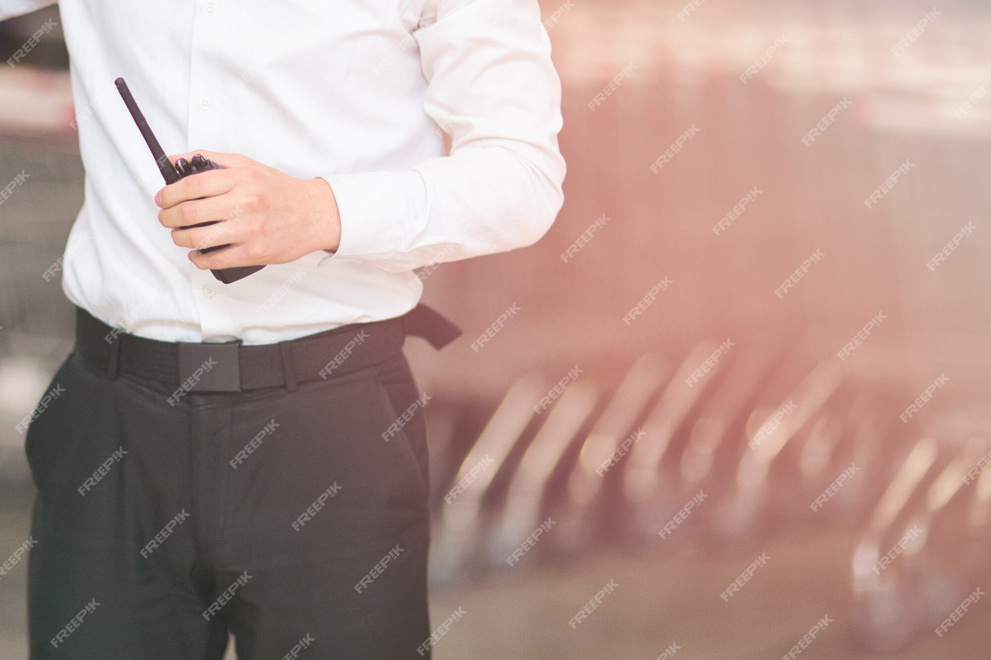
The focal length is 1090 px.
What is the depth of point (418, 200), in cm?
89.4
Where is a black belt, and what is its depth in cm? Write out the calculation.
Pixel: (256, 359)
Opposite edges: (81, 356), (459, 335)
Apparent size = sqrt((459 - 81)^2 + (356 - 335)^2) = 379 px
Actual size: about 32.8 cm
Depth = focal length * actual size / apparent size = 1090 * 32.8 / 379 = 94.3 cm
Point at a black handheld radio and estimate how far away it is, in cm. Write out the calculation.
Pixel: (179, 176)
Opposite edges: (120, 78), (241, 279)
Apparent size = sqrt((241 - 120)^2 + (279 - 78)^2) = 235 px
Actual size: about 17.4 cm
Depth = focal length * actual size / apparent size = 1090 * 17.4 / 235 = 80.7 cm
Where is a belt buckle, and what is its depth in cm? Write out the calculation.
Pixel: (210, 367)
Opposite edges: (178, 366), (240, 368)
Apparent size = sqrt((240 - 178)^2 + (368 - 366)^2) = 62 px
Actual size: about 5.2 cm
Depth = focal length * actual size / apparent size = 1090 * 5.2 / 62 = 91.4 cm
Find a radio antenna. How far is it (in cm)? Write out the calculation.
Pixel: (147, 135)
Opposite edges: (117, 78), (174, 182)
Apparent size = sqrt((174 - 117)^2 + (182 - 78)^2) = 119 px
Actual size: about 8.9 cm
Depth = focal length * actual size / apparent size = 1090 * 8.9 / 119 = 81.5 cm
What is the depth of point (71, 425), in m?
0.980
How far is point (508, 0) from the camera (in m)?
0.949
